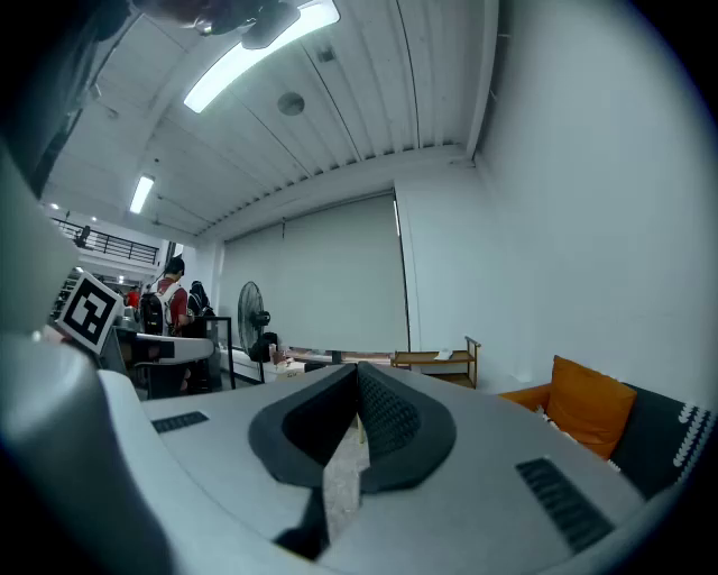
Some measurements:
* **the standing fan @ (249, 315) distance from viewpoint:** 1.51 m
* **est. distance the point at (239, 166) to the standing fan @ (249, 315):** 1.92 m
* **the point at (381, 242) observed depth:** 1.94 m
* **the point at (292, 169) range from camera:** 1.92 m
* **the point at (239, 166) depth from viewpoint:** 1.69 m
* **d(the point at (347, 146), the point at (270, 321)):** 2.53 m
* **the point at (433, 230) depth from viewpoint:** 1.61 m
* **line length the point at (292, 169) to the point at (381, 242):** 1.55 m
